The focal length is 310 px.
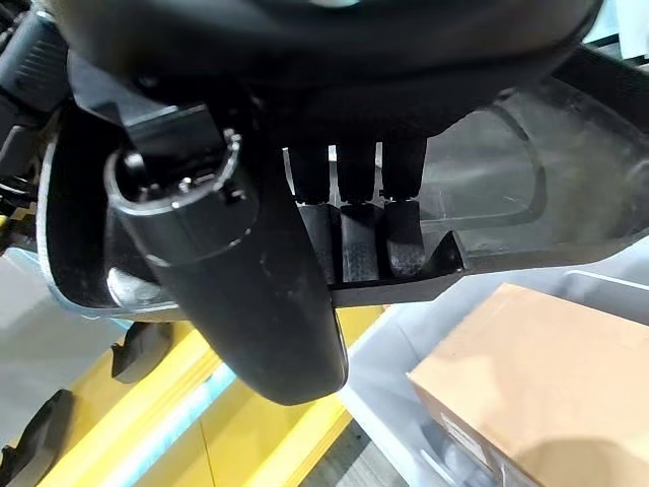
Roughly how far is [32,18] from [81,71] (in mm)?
123

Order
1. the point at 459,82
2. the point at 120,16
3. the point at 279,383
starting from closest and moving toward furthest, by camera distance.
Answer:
the point at 120,16, the point at 459,82, the point at 279,383

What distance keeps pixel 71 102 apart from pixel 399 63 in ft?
0.522

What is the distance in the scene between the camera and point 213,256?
2.40 inches

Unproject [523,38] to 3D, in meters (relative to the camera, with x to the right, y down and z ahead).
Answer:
(0.031, -0.034, 0.047)

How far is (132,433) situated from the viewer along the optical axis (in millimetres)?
527

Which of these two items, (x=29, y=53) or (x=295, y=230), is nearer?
(x=295, y=230)

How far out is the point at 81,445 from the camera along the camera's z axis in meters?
0.578

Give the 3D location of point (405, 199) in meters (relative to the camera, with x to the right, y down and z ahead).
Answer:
(0.029, -0.019, 0.109)

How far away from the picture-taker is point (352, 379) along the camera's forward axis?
50.8 cm

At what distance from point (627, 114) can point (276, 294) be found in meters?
0.225

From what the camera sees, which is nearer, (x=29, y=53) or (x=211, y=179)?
(x=211, y=179)

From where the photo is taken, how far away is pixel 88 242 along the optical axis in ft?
0.440

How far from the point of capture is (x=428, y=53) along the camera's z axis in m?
0.059

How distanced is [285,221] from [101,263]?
0.112m

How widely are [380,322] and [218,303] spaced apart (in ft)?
1.596

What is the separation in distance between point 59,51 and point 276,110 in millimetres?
136

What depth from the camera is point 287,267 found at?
0.069 meters

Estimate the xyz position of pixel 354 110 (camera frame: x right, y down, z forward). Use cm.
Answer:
(0.8, -3.5, 7.4)

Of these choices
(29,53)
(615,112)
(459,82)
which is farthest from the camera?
(615,112)

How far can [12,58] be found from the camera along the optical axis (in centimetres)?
12.7

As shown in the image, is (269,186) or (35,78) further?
(35,78)

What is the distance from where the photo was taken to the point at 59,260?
0.123 metres
